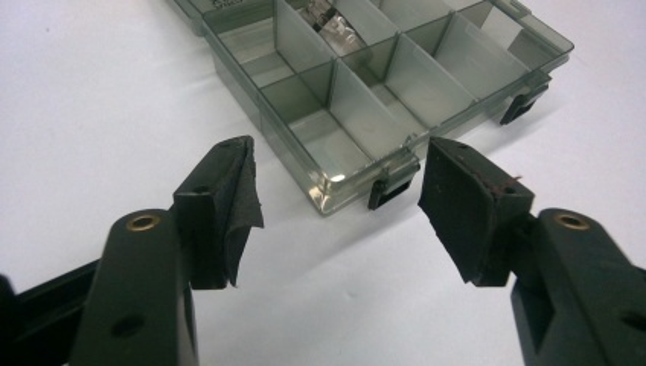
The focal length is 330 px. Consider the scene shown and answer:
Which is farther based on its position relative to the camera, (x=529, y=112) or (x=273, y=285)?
(x=529, y=112)

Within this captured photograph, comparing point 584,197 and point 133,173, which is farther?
point 584,197

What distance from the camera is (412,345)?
152 mm

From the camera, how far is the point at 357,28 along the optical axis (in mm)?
223

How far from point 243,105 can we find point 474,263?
16.1cm

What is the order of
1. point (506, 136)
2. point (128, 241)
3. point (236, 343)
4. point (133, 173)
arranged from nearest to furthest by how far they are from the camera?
point (128, 241) < point (236, 343) < point (133, 173) < point (506, 136)

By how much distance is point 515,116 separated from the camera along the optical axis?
0.224 meters

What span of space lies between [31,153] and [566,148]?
0.326 m

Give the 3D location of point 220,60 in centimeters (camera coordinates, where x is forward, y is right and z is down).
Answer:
(19.4, -6.1, -7.3)

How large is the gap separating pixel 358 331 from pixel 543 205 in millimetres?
138

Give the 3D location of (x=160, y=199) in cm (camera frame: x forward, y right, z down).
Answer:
(17.1, -8.5, 0.8)

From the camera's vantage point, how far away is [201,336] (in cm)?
14.3

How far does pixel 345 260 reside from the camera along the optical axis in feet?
0.550

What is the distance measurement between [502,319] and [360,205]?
90 millimetres

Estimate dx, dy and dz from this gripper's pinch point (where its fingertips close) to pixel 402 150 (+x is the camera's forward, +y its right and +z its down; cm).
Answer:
(5.2, 3.4, -1.1)

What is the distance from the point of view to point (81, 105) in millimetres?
193

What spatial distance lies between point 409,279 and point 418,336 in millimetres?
26

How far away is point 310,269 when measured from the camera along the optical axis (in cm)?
16.3

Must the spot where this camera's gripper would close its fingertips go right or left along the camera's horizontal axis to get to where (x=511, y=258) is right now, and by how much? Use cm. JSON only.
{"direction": "right", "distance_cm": 4.1}

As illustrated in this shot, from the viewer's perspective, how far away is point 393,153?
15.5cm

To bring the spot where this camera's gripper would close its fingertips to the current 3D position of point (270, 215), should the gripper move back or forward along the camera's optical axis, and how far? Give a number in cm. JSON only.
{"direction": "forward", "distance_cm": 6.7}

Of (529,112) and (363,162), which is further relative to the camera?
(529,112)

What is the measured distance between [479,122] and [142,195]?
0.682ft

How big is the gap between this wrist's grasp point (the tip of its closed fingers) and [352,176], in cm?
4.1

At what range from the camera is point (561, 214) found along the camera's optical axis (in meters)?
0.076

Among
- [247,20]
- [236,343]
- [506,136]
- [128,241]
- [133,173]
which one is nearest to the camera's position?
[128,241]

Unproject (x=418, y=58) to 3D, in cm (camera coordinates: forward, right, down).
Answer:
(19.4, 5.6, -7.4)
